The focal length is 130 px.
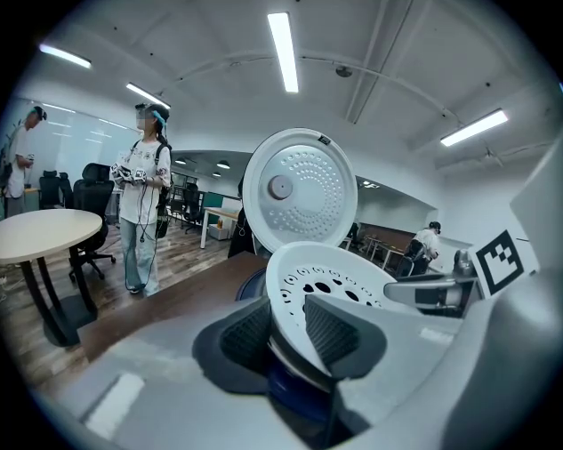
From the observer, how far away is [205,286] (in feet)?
1.322

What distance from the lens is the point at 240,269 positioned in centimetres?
58.0

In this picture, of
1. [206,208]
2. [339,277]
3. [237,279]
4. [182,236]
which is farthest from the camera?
[182,236]

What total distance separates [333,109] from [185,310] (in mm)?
3715

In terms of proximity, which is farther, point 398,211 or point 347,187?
point 398,211

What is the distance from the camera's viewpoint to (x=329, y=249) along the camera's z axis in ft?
0.684

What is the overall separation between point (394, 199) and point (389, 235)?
4.500 ft

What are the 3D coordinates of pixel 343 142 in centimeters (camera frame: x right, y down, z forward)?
(132.9, -180.0, 248.7)

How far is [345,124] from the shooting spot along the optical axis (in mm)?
2408

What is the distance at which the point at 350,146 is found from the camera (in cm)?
246.5

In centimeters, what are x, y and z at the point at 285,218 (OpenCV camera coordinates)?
(0.8, -1.2, 24.4)

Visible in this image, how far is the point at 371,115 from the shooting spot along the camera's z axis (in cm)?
198.1

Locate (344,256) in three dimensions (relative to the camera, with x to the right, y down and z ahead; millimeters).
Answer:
(107, 54, 211)

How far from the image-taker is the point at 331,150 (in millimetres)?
254

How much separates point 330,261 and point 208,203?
11.501 feet

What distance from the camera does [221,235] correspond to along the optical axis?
111.12 inches

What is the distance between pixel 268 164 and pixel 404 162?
12.097 ft

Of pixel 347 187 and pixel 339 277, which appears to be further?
pixel 347 187

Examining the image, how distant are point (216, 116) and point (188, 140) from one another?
3.824 feet

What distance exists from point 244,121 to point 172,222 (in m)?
3.198

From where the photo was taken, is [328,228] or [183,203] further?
[183,203]

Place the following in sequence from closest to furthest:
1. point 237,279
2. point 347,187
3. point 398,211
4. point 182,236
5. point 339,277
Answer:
point 339,277 → point 347,187 → point 237,279 → point 182,236 → point 398,211

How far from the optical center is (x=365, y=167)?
245.2 centimetres
